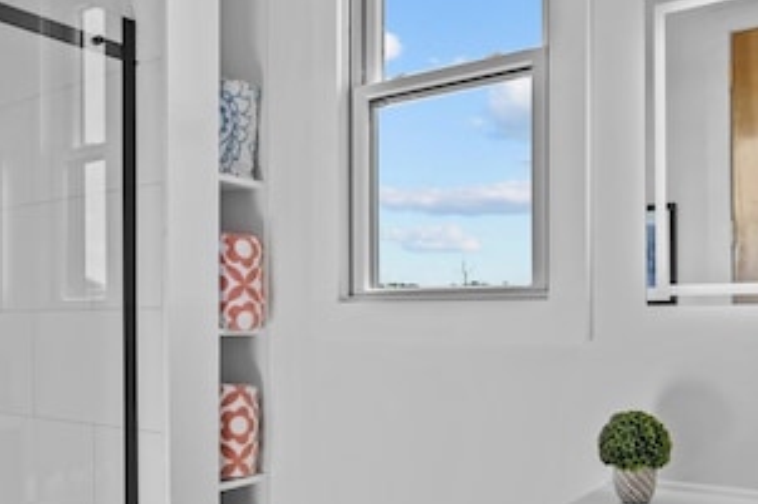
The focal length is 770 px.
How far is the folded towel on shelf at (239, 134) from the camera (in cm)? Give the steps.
Endpoints: (239, 78), (237, 177)
Physical size ~ 25.3 cm
Size in pixels = sqrt((239 - 237)**2 + (177 - 78)**2) = 99 px
Depth = focal length * physical size / size in pixels = 770 * 25.3 / 99 = 196.8 cm
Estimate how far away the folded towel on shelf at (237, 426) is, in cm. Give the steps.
Endpoints: (240, 383), (240, 479)
Physical size ~ 24.5 cm
Size in pixels = 479 - 383 = 96 px
Depth = focal length * physical size / size in pixels = 770 * 24.5 / 96 = 196.5 cm
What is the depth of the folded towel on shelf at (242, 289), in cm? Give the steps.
Endpoints: (242, 232), (243, 333)
Physical size ~ 25.7 cm
Size in pixels = sqrt((243 - 242)**2 + (333 - 232)**2) = 101 px
Depth = focal length * physical size / size in pixels = 770 * 25.7 / 101 = 195.9 cm
